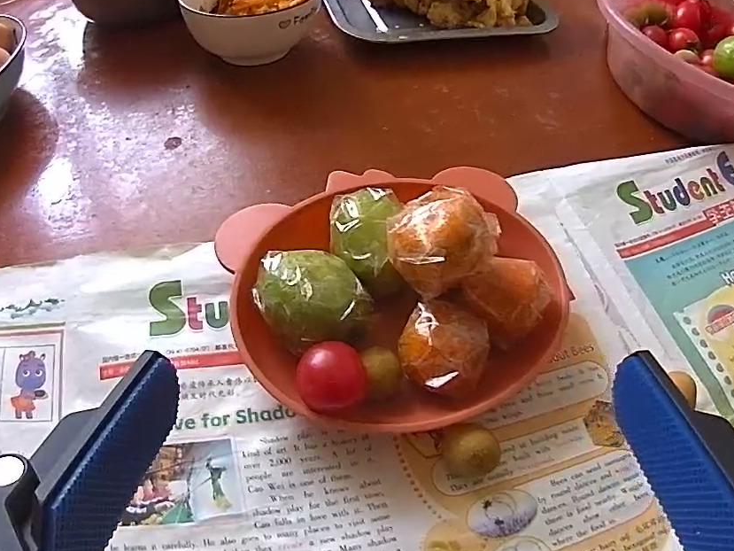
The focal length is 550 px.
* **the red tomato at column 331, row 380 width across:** 3 cm
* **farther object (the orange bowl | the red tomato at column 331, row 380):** the orange bowl
